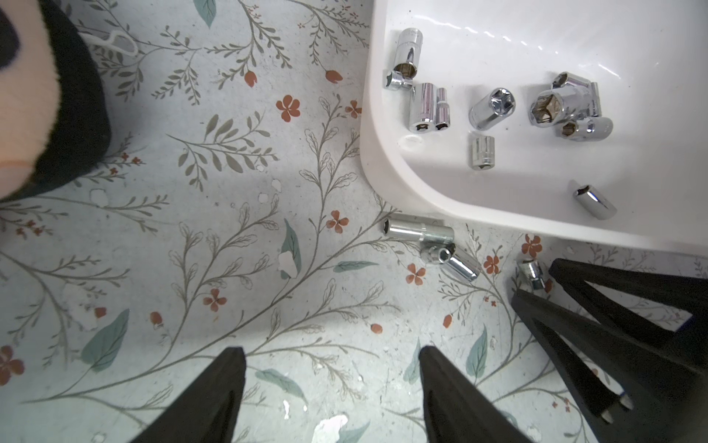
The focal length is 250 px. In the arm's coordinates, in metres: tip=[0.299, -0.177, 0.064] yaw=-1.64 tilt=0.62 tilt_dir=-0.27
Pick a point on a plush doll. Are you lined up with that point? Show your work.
Plush doll: at (55, 126)
Spot straight below the gripper: (324, 319)
Error right in the image: about -0.110 m
Error up in the image: about 0.085 m
Image right, in the arm's axes = (cos(yaw), sin(yaw)) = (cos(-1.64), sin(-1.64)) = (-0.069, -0.998)
Image up, in the arm's axes = (-sin(yaw), cos(yaw)) = (0.998, -0.069)
Move = error right * image right + error up * image up = -0.110 * (-0.069, -0.998) + 0.085 * (0.998, -0.069) = (0.092, 0.104) m
Target = tip + move = (0.299, -0.177) + (0.092, 0.104) = (0.391, -0.073) m
Distance to move = sqrt(0.092^2 + 0.104^2) = 0.139 m
Lined up (within 0.02 m)? 0.139 >= 0.02, so no
